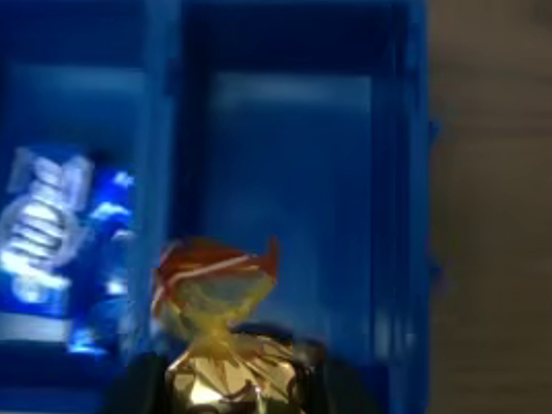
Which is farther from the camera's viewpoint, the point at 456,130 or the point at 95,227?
the point at 456,130

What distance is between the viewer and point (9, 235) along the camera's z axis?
282 mm

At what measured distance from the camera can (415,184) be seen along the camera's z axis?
0.234m

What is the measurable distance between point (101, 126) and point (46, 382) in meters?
0.116

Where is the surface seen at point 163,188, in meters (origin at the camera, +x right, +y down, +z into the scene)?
(-0.039, -0.007, 0.233)

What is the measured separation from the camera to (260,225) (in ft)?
1.021

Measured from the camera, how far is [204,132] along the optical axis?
12.32 inches

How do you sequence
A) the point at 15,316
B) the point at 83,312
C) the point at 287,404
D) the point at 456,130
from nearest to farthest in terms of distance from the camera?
the point at 287,404, the point at 83,312, the point at 15,316, the point at 456,130

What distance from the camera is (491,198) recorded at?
0.318m

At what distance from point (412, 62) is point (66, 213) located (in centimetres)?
15.3

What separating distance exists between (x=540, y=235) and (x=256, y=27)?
0.534 feet

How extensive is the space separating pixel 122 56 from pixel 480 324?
0.667 feet

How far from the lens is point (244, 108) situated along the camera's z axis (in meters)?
0.317

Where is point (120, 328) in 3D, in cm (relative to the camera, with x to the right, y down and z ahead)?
(-6.4, 4.9, 27.9)

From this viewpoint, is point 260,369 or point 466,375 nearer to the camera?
point 260,369

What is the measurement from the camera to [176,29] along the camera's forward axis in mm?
243

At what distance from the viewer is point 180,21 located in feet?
0.808

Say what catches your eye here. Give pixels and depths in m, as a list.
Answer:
- foil candy (242, 404): 0.082 m
